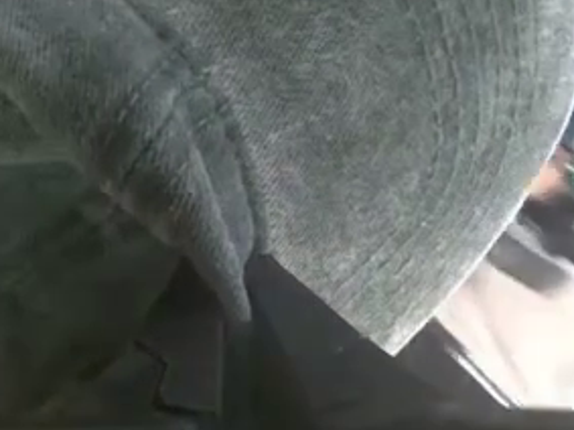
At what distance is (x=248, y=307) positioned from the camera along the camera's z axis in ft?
0.291

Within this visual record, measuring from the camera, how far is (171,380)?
0.214ft

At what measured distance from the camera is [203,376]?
0.221ft

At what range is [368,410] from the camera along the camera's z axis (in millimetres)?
64

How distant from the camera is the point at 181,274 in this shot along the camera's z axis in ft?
0.311

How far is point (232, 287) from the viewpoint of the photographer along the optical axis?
0.092 m

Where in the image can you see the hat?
(124, 7)

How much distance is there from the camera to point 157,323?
0.255 ft
